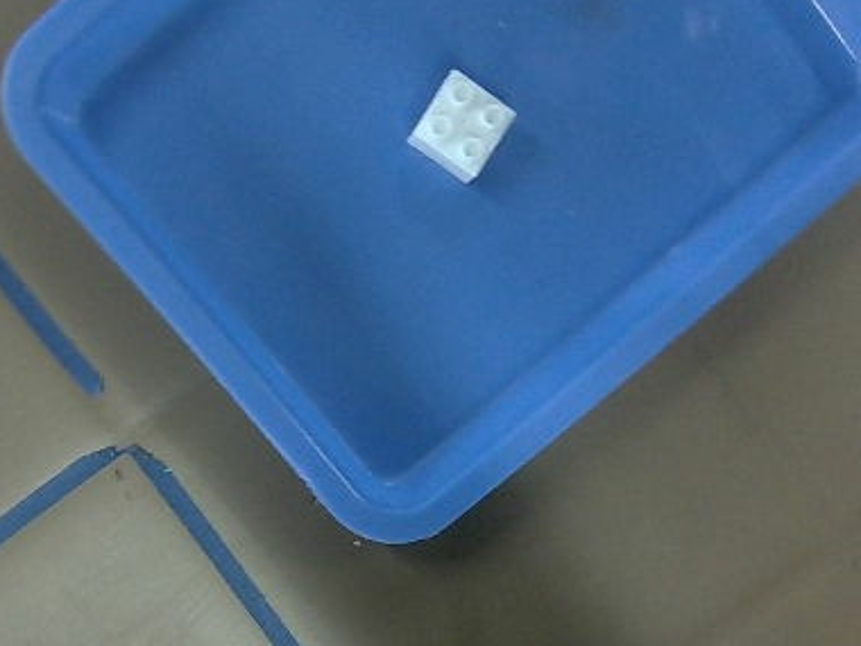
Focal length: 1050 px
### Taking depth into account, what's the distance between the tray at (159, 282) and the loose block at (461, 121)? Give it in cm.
14.7

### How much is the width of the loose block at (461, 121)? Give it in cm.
3.4

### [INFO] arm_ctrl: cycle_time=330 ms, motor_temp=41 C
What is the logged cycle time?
330 ms

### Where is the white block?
In the blue tray

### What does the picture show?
A blue plastic tray holding one small white studded block sits on a brownish surface marked with strips of blue tape.

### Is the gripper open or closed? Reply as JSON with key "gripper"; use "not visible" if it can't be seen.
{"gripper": "not visible"}

